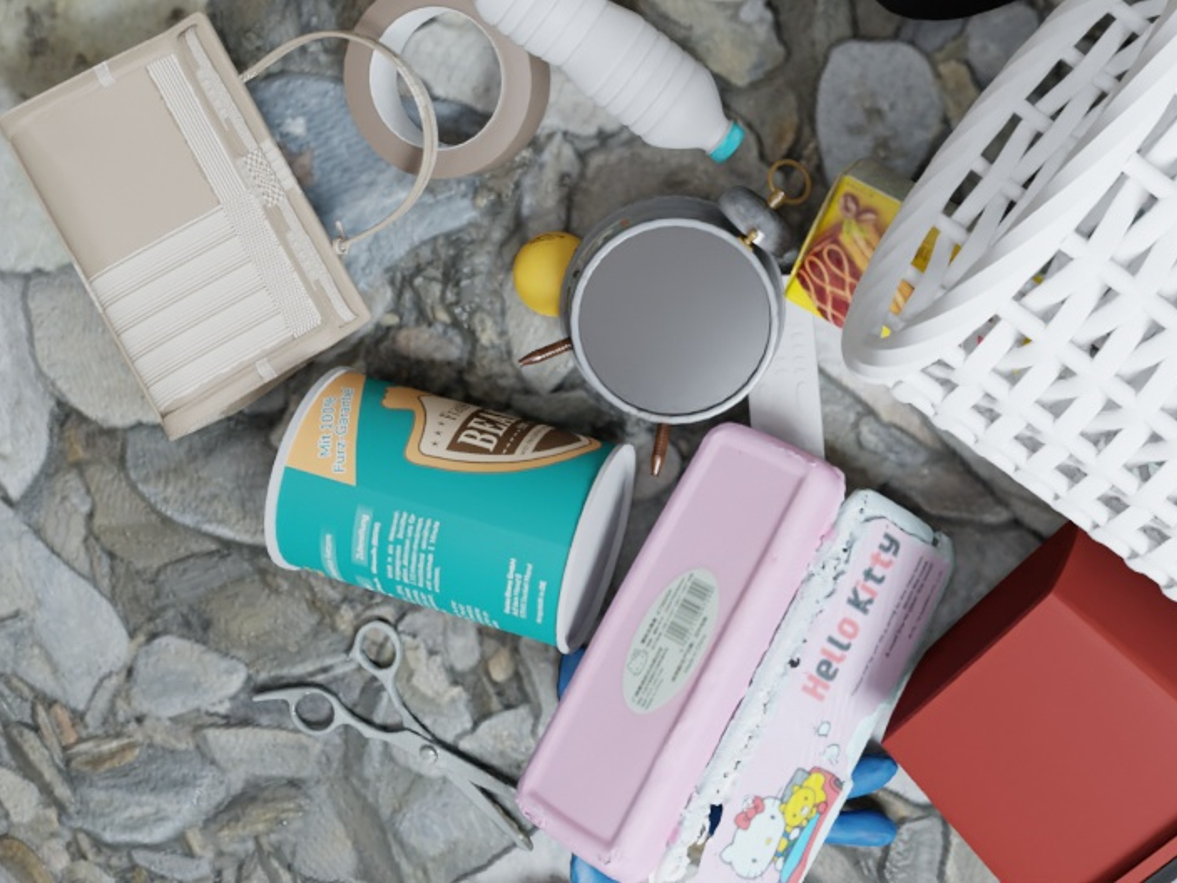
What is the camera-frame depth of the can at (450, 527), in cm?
72.1
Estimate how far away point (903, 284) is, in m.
0.637
